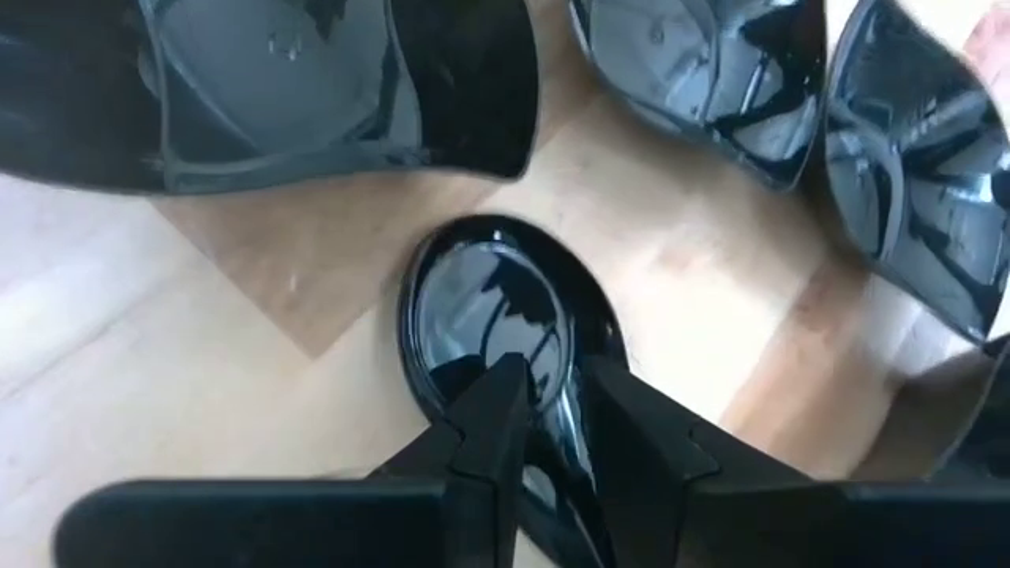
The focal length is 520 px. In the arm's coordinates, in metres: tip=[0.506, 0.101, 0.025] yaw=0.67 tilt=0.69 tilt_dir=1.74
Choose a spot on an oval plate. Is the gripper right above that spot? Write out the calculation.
Oval plate: pixel (493, 317)
Where the gripper would land: (537, 373)
Gap right in the picture ~ -0.010 m
Gap up in the picture ~ 0.013 m
Picture right, in the arm's axes = (cos(yaw), sin(yaw)) = (cos(0.67), sin(0.67)) = (0.784, 0.621)
Picture up, in the arm's axes = (-sin(yaw), cos(yaw)) = (-0.621, 0.784)
Move = gap right * picture right + gap up * picture up = -0.010 * (0.784, 0.621) + 0.013 * (-0.621, 0.784) = (-0.016, 0.004) m
Goal = tip + move = (0.506, 0.101) + (-0.016, 0.004) = (0.490, 0.105) m
Length of the move = sqrt((-0.016)**2 + 0.004**2) = 0.016 m
Lined up (within 0.02 m)? 0.016 < 0.02, so yes
